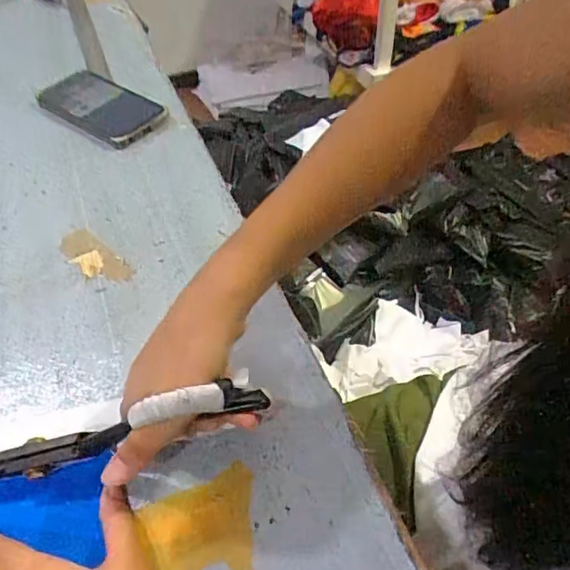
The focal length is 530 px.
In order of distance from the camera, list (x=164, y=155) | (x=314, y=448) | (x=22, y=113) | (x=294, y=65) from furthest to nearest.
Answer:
(x=294, y=65) > (x=22, y=113) > (x=164, y=155) > (x=314, y=448)

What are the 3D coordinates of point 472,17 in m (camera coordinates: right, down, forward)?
(0.464, -0.660, 1.317)

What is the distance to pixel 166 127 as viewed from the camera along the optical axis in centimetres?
62.8

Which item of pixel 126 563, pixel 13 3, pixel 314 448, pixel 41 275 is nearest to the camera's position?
pixel 126 563

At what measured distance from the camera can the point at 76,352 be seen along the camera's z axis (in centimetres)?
41.3

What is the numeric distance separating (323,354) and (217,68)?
1.451 metres

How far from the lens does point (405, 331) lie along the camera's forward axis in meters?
1.105

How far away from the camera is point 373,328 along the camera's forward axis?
1.084m

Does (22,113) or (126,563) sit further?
(22,113)

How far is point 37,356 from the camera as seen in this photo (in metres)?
0.414

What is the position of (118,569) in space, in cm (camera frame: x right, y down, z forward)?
(-8.7, 14.9, 28.0)

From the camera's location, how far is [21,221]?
0.523 meters

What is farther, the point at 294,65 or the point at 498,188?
the point at 294,65

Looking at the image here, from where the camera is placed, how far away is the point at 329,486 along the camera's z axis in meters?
0.333

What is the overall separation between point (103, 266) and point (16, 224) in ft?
0.396

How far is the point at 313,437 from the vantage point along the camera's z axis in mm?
357

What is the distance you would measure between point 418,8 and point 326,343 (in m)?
0.870

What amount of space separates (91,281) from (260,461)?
225 mm

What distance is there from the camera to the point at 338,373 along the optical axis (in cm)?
102.5

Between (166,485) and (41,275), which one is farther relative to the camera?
(41,275)

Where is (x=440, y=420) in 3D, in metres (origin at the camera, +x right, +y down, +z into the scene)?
(0.146, 0.127, 0.500)

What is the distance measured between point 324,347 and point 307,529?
0.722 m

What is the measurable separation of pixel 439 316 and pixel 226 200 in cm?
74.7
